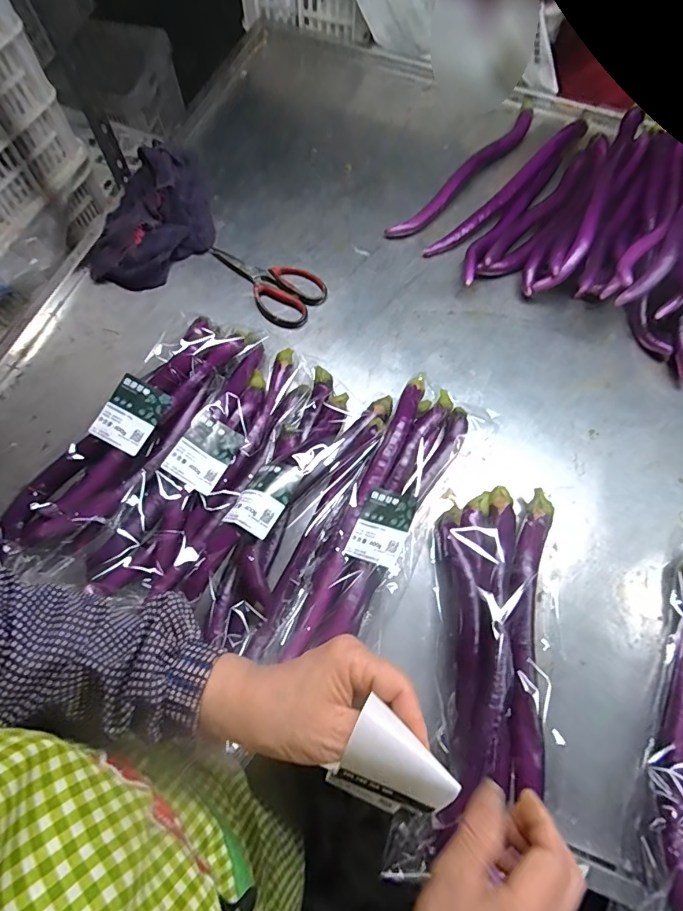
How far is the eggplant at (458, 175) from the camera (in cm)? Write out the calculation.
Endpoints: (391, 240), (533, 114)
Real size ≈ 31.3 cm
Apparent size = √((533 - 391)² + (240 - 114)²) = 190 px
Focal length ≈ 440 px
Depth = focal length × real size / apparent size = 440 × 31.3 / 190 = 72.5 cm
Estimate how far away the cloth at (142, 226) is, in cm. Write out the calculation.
Endpoints: (194, 155), (128, 291)
Real size ≈ 22.8 cm
Apparent size = √((194 - 128)² + (291 - 155)²) = 151 px
Depth = focal length × real size / apparent size = 440 × 22.8 / 151 = 66.4 cm
